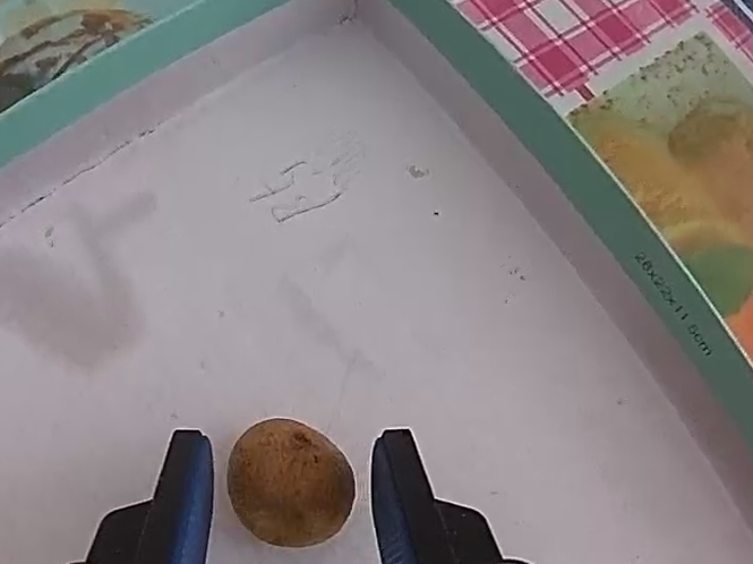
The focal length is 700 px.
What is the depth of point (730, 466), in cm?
12.6
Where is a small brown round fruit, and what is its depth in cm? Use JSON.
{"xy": [291, 488], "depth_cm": 11.7}
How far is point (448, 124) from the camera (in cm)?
16.1
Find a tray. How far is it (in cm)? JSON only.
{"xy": [317, 218], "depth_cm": 15.5}
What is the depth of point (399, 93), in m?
0.165
